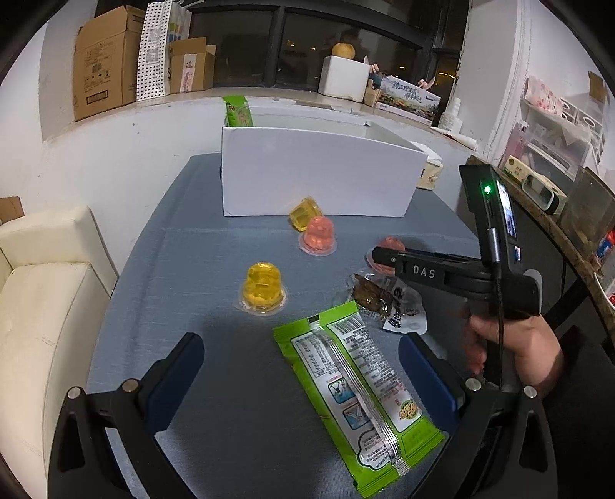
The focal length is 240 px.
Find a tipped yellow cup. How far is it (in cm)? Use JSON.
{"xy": [306, 213], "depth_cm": 27.5}
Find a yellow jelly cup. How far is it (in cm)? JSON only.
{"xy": [263, 286], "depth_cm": 19.4}
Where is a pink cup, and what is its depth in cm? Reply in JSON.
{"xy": [319, 234], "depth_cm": 26.2}
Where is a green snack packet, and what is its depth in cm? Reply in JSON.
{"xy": [354, 387], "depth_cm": 15.2}
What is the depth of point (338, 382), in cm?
15.4
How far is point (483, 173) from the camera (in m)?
0.126
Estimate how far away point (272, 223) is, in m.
0.297
